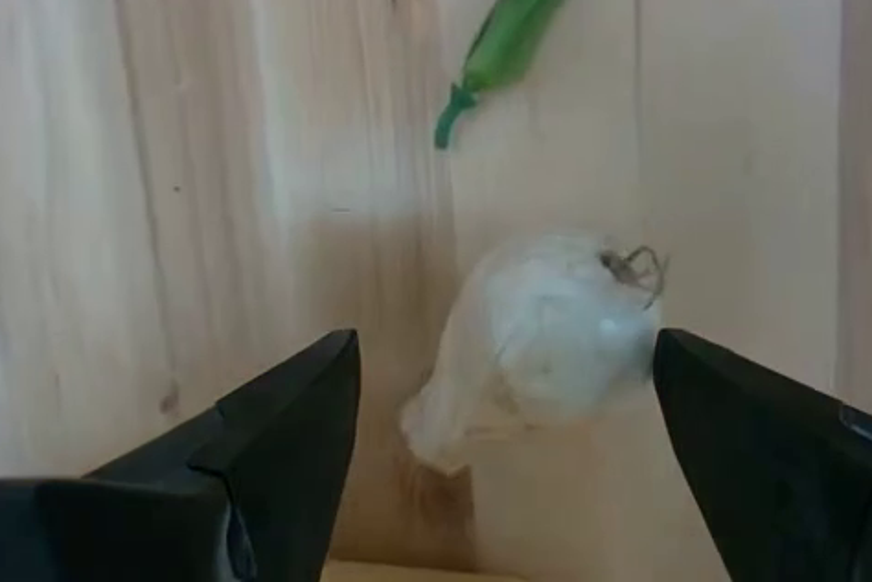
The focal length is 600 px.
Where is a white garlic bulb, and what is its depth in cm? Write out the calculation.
Position in the image: (539, 347)
Edges: (491, 251), (564, 422)
Apparent span = sqrt((564 - 491)**2 + (422 - 251)**2) = 186 px
True span ~ 3.5 cm
Depth = focal length * true span / apparent span = 600 * 3.5 / 186 = 11.3 cm
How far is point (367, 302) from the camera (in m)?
0.148
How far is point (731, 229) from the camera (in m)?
0.138
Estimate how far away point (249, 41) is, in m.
0.142
